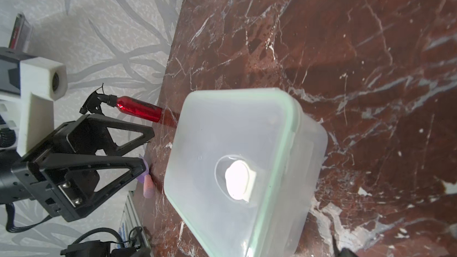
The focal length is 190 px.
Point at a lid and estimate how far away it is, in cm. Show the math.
Location: (236, 126)
Opposite edges: (202, 246), (248, 89)
Size in pixels = √((248 − 202)² + (246 − 89)²) = 164 px
True size ≈ 13.7 cm
Depth = focal length × true size ÷ size in pixels = 190 × 13.7 ÷ 164 = 15.9 cm
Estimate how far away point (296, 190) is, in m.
0.14
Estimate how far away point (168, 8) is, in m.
0.68
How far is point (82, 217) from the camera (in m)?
0.19
